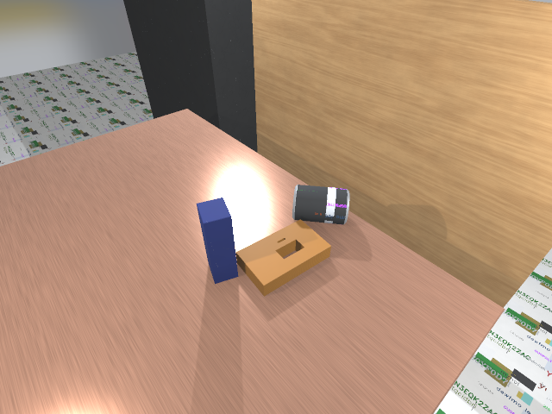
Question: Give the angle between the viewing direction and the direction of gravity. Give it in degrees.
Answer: 50°

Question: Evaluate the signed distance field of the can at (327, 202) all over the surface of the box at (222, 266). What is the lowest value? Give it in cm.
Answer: 14.7 centimetres

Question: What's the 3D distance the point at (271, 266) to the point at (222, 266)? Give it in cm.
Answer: 8.4 centimetres

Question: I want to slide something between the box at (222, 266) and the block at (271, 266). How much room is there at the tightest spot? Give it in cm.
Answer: 0.7 centimetres

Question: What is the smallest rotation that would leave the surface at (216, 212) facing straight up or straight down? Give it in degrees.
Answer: 0°

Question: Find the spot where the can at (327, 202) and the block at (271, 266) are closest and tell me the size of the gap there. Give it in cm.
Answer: 0.7 centimetres

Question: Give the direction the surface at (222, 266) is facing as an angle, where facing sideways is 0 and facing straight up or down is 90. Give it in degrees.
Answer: 0°

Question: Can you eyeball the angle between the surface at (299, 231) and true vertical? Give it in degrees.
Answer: 90°

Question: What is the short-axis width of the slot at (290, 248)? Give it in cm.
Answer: 2.5 centimetres

